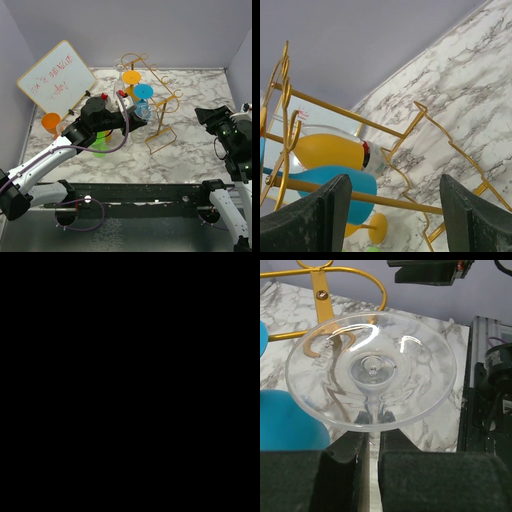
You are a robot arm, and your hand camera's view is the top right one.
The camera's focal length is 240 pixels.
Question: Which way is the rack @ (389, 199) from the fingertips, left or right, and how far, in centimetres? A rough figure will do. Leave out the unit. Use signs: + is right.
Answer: -1

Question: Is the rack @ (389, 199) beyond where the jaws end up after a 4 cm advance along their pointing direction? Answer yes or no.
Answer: yes

